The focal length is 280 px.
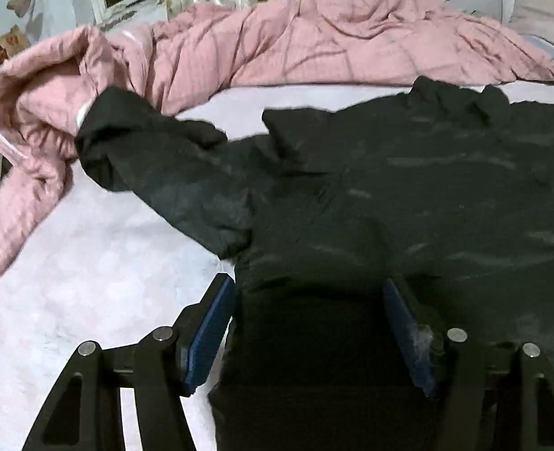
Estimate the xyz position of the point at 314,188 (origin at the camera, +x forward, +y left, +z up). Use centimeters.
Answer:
(20.9, -2.8, 2.8)

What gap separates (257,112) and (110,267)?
30.3cm

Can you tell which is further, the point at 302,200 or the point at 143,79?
the point at 143,79

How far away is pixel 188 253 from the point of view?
0.217m

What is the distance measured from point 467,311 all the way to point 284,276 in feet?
0.347

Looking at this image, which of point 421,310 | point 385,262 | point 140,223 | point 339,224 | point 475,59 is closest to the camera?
point 421,310

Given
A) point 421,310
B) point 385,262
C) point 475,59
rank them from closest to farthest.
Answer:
point 421,310, point 385,262, point 475,59

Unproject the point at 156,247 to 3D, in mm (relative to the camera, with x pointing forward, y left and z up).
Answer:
(227, 105, -21)

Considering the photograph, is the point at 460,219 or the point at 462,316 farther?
the point at 460,219

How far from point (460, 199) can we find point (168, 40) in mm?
608

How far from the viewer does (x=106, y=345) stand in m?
0.166

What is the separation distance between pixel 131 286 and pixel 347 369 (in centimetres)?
17.6

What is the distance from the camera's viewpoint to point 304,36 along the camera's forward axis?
44.7 cm

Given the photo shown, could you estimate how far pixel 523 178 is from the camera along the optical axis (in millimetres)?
180

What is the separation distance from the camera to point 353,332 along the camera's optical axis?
0.408ft

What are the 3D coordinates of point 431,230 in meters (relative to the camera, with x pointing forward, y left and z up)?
(0.167, -0.103, -0.005)

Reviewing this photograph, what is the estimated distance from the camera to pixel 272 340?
0.411 feet

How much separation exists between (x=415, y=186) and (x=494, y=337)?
132 mm

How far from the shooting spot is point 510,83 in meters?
0.380

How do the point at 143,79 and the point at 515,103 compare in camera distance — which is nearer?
the point at 515,103

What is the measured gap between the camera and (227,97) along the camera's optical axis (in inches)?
18.47

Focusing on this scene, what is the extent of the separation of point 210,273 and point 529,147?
0.355m

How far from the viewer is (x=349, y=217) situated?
7.29 inches
